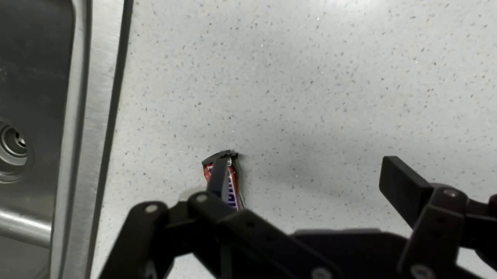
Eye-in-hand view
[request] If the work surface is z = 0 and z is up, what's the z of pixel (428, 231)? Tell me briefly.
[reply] It's 7.4 inches up.
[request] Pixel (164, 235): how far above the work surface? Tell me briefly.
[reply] Its height is 6.9 inches.
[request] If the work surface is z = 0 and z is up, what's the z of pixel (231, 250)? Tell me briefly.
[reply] Its height is 7.3 inches.
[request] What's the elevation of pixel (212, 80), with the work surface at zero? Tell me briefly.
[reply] It's 0.0 inches up.
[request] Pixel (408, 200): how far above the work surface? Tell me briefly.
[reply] Its height is 5.6 inches.
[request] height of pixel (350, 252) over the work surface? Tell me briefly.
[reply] Its height is 7.4 inches.
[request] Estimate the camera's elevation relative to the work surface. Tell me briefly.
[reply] It's 10.2 inches up.
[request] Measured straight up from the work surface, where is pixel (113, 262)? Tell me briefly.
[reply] It's 7.7 inches up.
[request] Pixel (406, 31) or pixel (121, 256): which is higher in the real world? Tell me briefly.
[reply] Pixel (121, 256) is higher.
